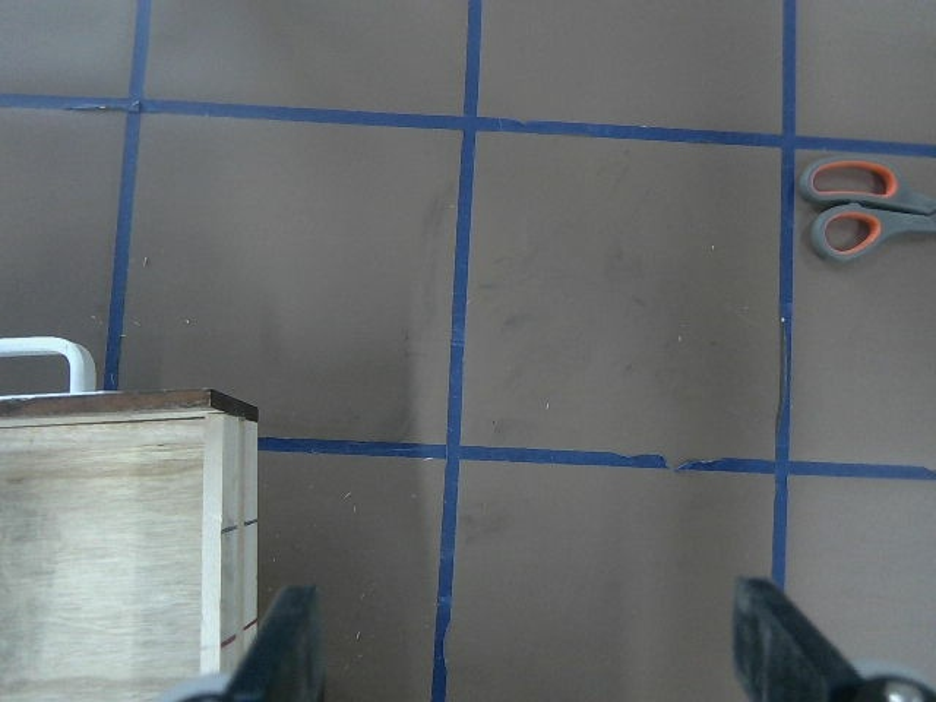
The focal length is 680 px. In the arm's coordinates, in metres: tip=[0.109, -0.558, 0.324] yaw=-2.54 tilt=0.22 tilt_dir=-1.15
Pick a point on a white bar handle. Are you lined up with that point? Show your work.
White bar handle: pixel (82, 373)
Spot straight below the gripper: (475, 484)
Offset right in the image: about -0.205 m
Offset up in the image: about 0.073 m
Image right, in the arm's axes = (cos(yaw), sin(yaw)) = (cos(-2.54), sin(-2.54)) = (-0.824, -0.566)
Image up, in the arm's axes = (-sin(yaw), cos(yaw)) = (0.566, -0.824)
Move = offset right * image right + offset up * image up = -0.205 * (-0.824, -0.566) + 0.073 * (0.566, -0.824) = (0.210, 0.056) m
New position = tip + move = (0.109, -0.558) + (0.210, 0.056) = (0.319, -0.502) m
Distance to move = sqrt(0.210^2 + 0.056^2) = 0.217 m
Lined up (within 0.02 m)? 0.217 >= 0.02, so no
